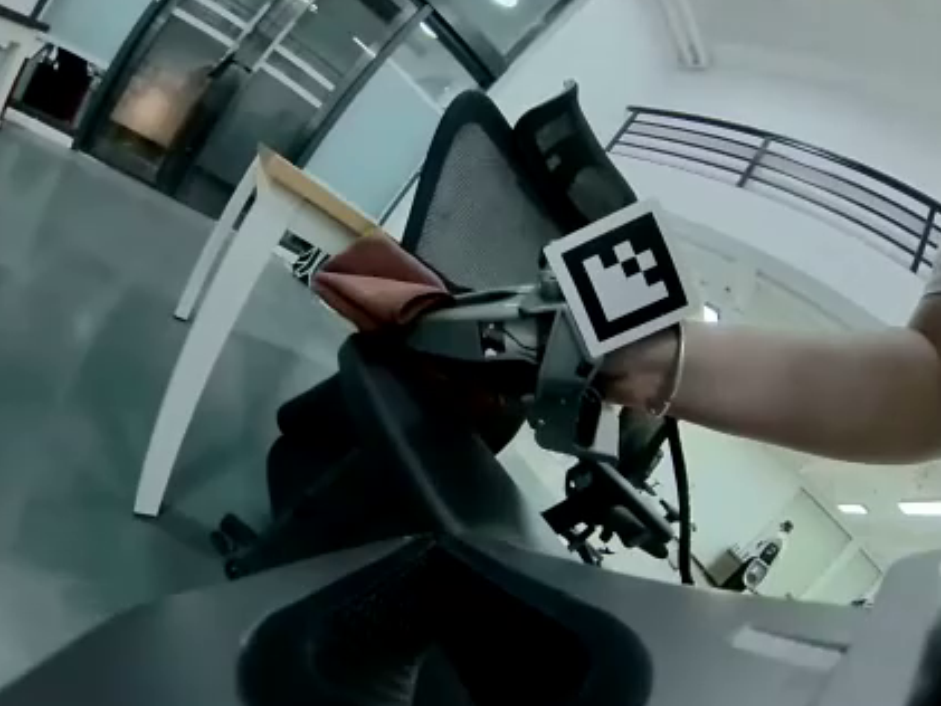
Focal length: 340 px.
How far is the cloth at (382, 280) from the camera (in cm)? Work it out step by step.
Actual size ≈ 6.8 cm
Opposite edges: (344, 319), (407, 255)
Size in the image = √((407 − 344)² + (319 − 255)²) = 90 px
Depth = focal length × actual size / size in the image = 340 × 6.8 / 90 = 25.7 cm
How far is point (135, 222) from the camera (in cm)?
143.6
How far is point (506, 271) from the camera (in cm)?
54.3
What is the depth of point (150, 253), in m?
1.328
